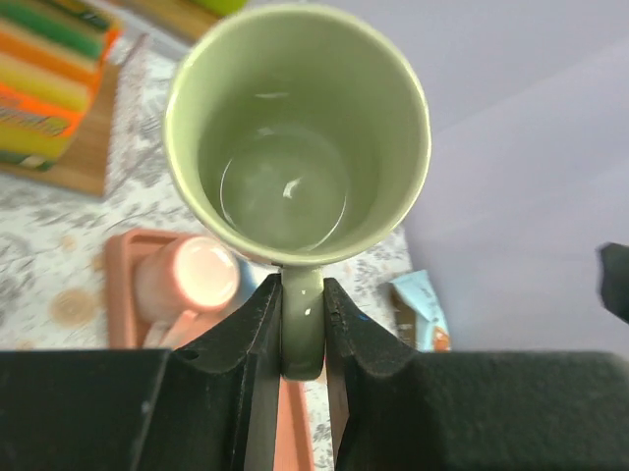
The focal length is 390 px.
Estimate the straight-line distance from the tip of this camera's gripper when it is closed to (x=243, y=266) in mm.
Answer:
284

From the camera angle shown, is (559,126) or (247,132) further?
(559,126)

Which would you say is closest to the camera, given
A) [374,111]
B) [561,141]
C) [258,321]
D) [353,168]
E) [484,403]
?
[484,403]

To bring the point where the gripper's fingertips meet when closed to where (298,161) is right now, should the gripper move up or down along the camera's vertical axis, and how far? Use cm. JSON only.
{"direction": "up", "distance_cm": 5.3}

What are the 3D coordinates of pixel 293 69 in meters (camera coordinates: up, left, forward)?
(0.066, 0.005, 0.148)

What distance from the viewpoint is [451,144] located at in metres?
0.931

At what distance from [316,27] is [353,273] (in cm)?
63.2

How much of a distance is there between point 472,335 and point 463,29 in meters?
0.615

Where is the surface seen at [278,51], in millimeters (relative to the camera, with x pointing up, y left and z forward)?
(69, 10, 142)

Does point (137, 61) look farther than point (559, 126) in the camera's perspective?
No

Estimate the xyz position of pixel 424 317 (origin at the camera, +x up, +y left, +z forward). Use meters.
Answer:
(-0.155, -0.232, 0.760)

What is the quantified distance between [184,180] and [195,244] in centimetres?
27.4

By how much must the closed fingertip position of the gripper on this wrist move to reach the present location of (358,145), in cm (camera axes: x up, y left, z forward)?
(5.7, -2.3, 1.3)

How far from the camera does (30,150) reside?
35.1 centimetres

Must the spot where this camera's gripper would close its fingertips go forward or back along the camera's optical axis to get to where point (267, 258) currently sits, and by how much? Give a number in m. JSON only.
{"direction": "back", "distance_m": 0.033}

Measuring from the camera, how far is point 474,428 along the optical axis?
0.030m

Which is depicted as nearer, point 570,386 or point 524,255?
point 570,386

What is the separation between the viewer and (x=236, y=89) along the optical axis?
0.491 feet

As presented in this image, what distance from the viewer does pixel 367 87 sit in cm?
14.4

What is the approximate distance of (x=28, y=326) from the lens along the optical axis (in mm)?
350

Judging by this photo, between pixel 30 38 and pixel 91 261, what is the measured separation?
0.213 m

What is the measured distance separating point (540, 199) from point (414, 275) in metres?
0.301

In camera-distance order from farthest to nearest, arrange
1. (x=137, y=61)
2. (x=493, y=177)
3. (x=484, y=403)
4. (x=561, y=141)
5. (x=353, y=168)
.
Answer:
(x=493, y=177), (x=561, y=141), (x=137, y=61), (x=353, y=168), (x=484, y=403)

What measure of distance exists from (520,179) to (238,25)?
0.846m

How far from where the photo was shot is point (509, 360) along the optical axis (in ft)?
0.110

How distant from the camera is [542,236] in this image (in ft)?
2.572

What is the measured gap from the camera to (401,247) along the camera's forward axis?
920 mm
